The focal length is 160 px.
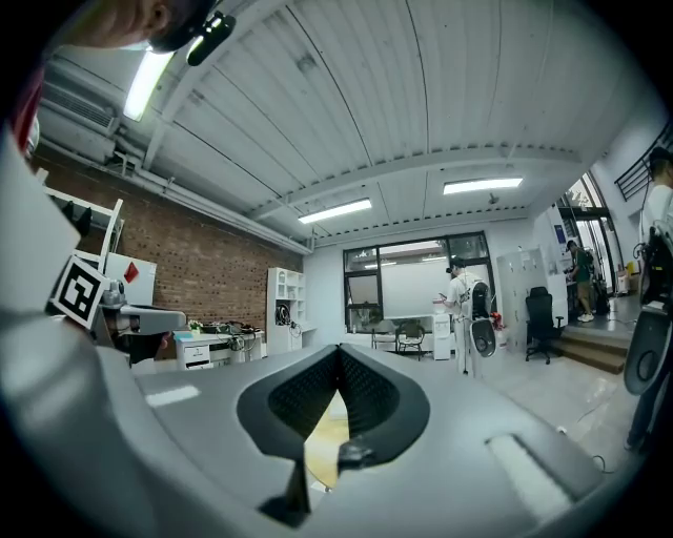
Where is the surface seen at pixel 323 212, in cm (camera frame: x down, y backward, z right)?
(-76.2, -219.7, -23.6)

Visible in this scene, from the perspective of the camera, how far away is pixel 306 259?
4.175 metres

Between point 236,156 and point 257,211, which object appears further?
point 257,211

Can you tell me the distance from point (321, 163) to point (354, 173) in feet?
1.435

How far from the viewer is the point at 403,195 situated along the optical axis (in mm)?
2337

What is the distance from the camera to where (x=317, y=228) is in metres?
3.481

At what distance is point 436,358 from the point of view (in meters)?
2.271

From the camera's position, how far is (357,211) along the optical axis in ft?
9.251

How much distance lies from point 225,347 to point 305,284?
238.4cm

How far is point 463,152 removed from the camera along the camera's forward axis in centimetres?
128.6

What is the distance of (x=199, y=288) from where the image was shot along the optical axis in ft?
5.923

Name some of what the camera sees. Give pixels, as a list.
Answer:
- table (321,441)

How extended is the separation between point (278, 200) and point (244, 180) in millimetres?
579

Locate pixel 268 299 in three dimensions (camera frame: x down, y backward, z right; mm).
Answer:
(662, -2850, -1368)

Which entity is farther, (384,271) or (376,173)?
(384,271)

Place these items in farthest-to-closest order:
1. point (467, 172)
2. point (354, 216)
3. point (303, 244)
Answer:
point (303, 244), point (354, 216), point (467, 172)

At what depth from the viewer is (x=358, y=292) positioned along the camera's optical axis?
372.6 centimetres

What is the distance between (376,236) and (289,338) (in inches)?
111.51
